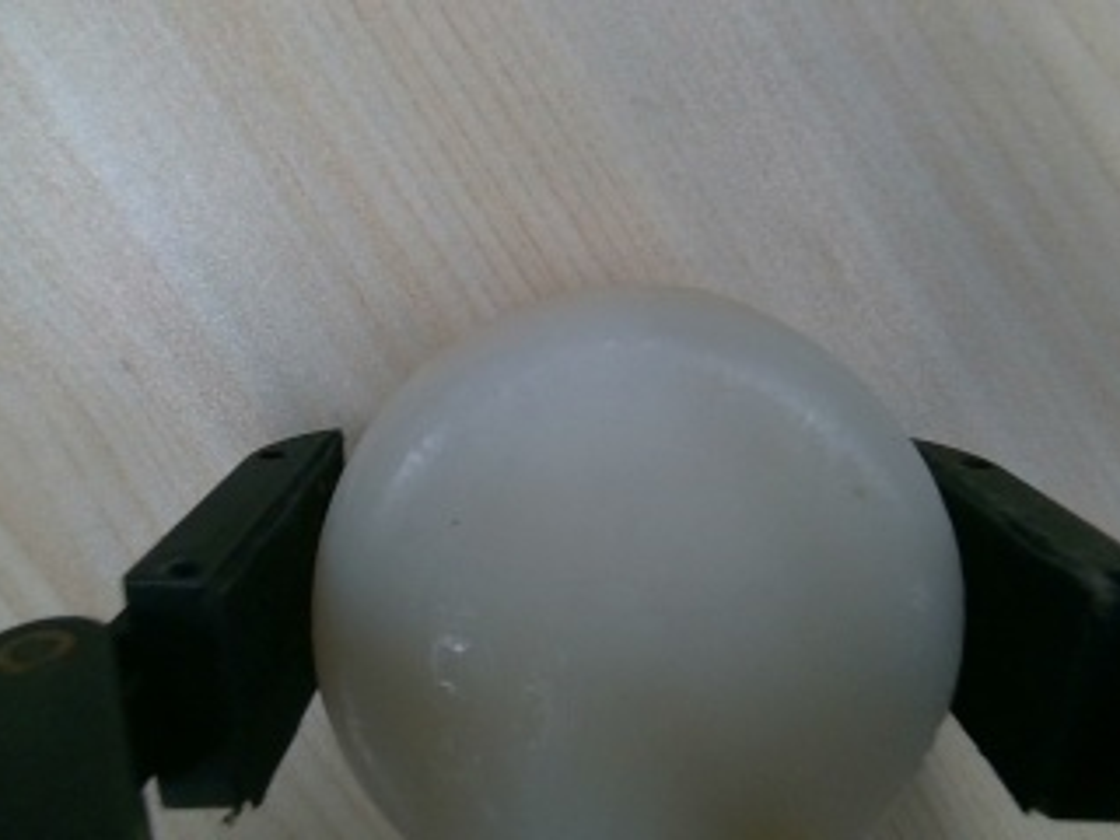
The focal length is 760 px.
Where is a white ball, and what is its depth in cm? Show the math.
Location: (642, 586)
Opposite edges: (320, 565), (957, 565)
Size in pixels = 957 - 320 = 637 px
Physical size ≈ 6.2 cm
Depth = focal length × physical size / size in pixels = 760 × 6.2 / 637 = 7.4 cm
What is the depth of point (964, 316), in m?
0.103
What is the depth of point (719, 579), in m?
0.070
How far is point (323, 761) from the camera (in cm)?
11.1
